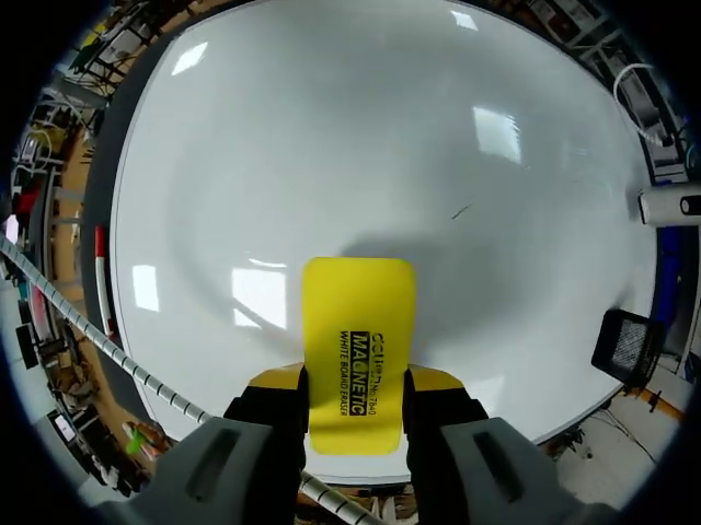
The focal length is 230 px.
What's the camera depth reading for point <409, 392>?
79 mm.

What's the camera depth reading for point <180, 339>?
152 mm.

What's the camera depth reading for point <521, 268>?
144 mm.

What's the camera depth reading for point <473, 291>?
146 mm.

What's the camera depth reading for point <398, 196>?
141 mm.

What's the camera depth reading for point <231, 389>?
155 mm.

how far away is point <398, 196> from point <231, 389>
200 mm.

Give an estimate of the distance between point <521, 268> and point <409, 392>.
134 mm.

